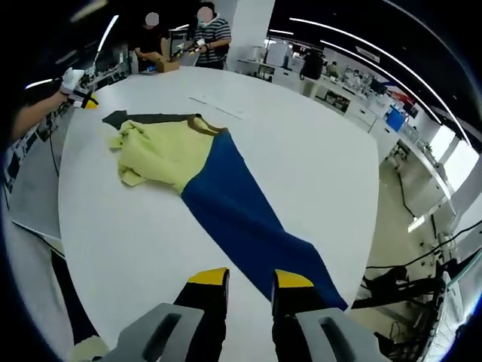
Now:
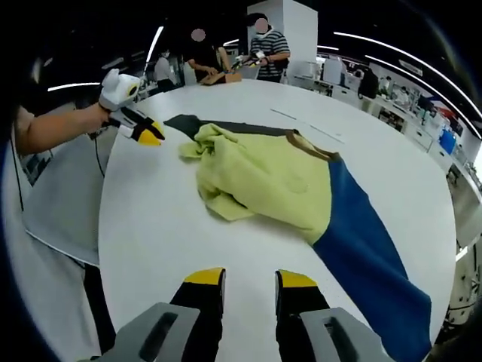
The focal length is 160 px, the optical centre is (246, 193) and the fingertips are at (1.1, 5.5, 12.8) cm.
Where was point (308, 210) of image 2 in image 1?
[179, 172]
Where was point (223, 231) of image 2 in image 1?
[128, 195]
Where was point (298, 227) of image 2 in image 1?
[169, 184]
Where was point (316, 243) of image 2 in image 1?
[182, 194]
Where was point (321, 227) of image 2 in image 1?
[184, 181]
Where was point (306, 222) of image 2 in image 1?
[174, 179]
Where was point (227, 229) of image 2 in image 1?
[131, 193]
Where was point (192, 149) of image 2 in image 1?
[117, 141]
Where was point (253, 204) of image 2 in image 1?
[144, 173]
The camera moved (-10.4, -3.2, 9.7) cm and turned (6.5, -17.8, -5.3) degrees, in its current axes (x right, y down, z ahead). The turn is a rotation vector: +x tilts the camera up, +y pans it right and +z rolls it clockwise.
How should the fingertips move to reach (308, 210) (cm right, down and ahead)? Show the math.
Match in image 1: (179, 172)
Lens distortion: too large to triangulate
Estimated depth ≈ 18.2 cm
Right of the camera ≈ 7.5 cm
Down from the camera ≈ 2.0 cm
From the fingertips = (right, down, depth) − fingertips = (7.5, 2.0, 18.2) − (1.1, 5.5, 12.8) = (6.4, -3.5, 5.4) cm
Between the fingers? no
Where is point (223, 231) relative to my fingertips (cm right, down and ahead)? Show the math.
Match in image 1: (128, 195)
Lens distortion: too large to triangulate
Estimated depth ≈ 18.1 cm
Right of the camera = (x − centre x) × depth / focal length = (223 − 246) × 18.1 / 160 = -2.6 cm
Down from the camera = (y − centre y) × depth / focal length = (231 − 193) × 18.1 / 160 = 4.3 cm
From the fingertips = (right, down, depth) − fingertips = (-2.6, 4.3, 18.1) − (1.1, 5.5, 12.8) = (-3.7, -1.2, 5.3) cm
Between the fingers? no
